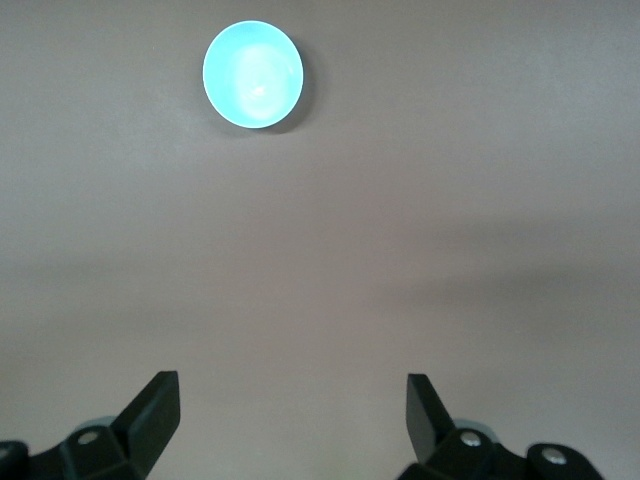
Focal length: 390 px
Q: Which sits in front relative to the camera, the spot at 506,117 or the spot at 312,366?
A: spot at 506,117
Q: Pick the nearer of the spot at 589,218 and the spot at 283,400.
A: spot at 589,218
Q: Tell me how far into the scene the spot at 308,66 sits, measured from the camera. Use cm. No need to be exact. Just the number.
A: 49
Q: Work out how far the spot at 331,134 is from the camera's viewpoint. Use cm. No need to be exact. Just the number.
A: 51
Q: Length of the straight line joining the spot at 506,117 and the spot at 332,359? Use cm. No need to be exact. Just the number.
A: 41
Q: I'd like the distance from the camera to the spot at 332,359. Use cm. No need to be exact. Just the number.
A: 57
